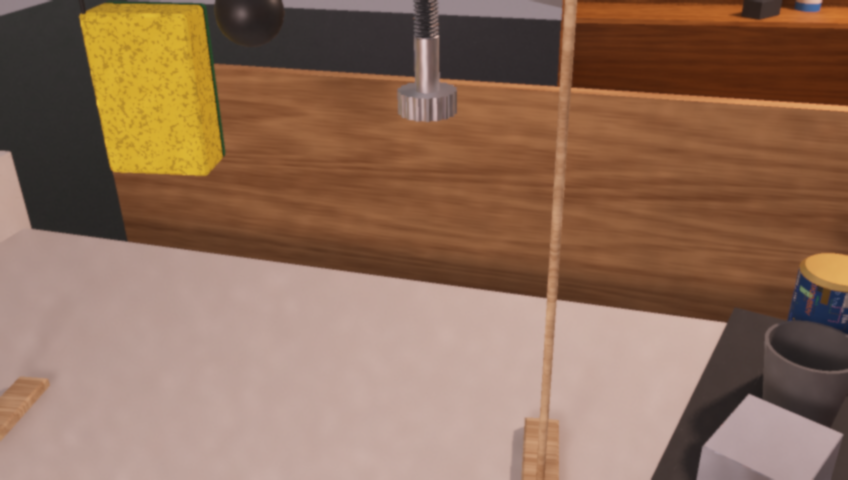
Find the real distance, not the image one, between the cup near 801,382 and the sponge near 155,86. Give it in millimeters. Number only.
546
Which is at less depth: the cup near 801,382 or the sponge near 155,86?
sponge
Which is at a greater distance from the camera, point 815,303 or point 415,56?
point 815,303
In this picture, how far from the camera is point 707,170 in millimeters? Number only.
1024
Which sits further from the lens, point 843,417 or point 64,41?
point 64,41
What is the direct line distance between point 178,172 and point 843,417 in millimeters? Number only.
606
